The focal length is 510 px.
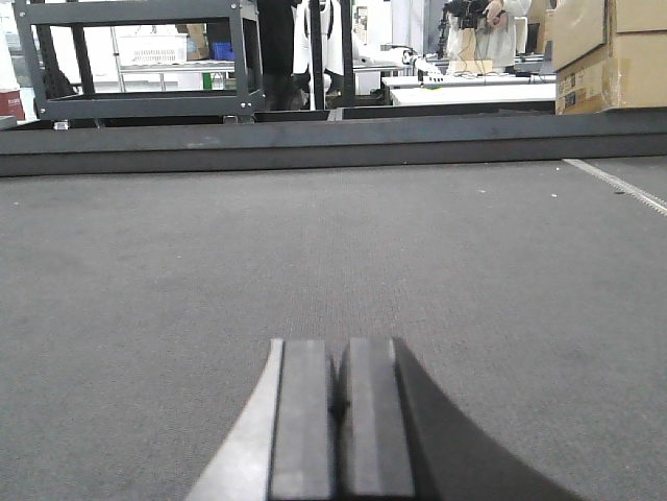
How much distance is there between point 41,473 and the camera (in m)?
0.295

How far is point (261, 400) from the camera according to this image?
0.304ft

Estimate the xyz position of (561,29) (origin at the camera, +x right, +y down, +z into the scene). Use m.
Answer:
(0.461, -0.412, 1.051)

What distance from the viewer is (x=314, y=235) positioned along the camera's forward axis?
0.633 m

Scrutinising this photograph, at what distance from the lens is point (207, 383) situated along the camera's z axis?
1.205 feet

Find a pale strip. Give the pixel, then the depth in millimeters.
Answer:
[615, 183], 772 millimeters

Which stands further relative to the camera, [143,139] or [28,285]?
[143,139]

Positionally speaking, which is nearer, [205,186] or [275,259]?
[275,259]

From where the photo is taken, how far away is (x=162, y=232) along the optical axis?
0.660 m

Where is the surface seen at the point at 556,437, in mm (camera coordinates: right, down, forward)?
(131, 120, 306)

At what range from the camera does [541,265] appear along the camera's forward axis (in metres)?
0.524

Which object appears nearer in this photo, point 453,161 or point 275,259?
point 275,259

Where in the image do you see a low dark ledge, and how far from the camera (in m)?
[334,141], 0.920 m

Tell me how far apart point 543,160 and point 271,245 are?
0.570 metres

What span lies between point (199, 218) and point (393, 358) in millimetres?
637

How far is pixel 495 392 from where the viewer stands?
0.345 meters

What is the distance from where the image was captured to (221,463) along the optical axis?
79 mm

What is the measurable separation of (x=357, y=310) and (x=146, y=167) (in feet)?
2.115

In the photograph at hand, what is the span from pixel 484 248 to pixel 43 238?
537 mm
